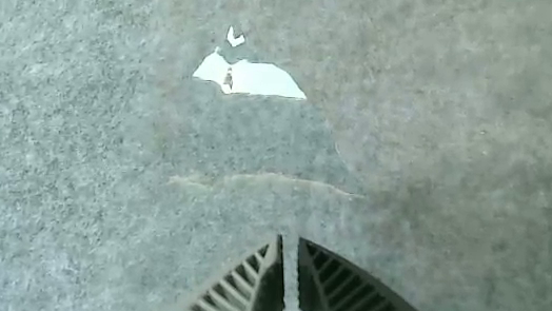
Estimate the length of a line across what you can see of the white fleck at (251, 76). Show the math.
True size: about 1.4 cm
Endpoints: (247, 94), (255, 63)
Size in the image = sqrt((255 - 247)^2 + (94 - 63)^2) = 32 px
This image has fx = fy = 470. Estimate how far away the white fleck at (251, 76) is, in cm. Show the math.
Distance = focal length * true size / size in the image = 470 * 1.4 / 32 = 20.6 cm
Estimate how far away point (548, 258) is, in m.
0.153
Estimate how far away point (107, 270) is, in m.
0.196
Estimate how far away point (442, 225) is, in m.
0.164
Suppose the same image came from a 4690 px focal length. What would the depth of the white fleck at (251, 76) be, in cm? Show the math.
Distance = focal length * true size / size in the image = 4690 * 1.4 / 32 = 205.2 cm
